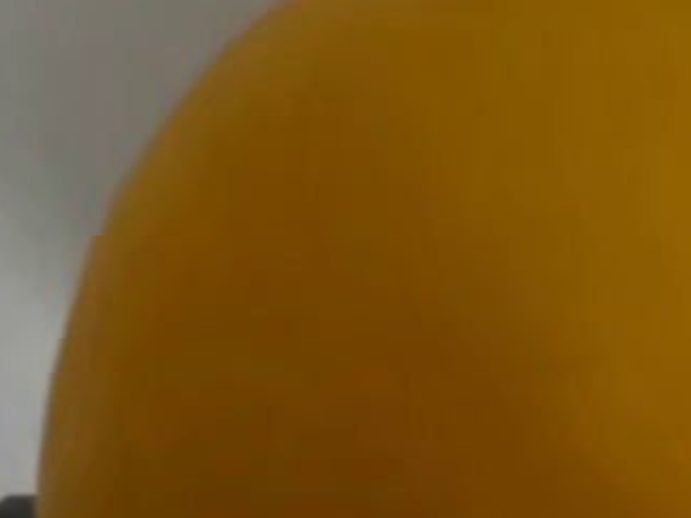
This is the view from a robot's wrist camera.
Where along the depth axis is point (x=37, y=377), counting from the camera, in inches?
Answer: 5.9 in
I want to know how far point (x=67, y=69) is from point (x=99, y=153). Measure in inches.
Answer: 0.4 in
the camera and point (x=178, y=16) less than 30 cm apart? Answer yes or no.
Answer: yes
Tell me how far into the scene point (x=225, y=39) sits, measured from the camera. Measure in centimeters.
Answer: 13.8 cm
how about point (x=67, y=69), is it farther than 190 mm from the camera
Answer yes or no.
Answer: no
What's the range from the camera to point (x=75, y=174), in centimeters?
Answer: 14.3 cm
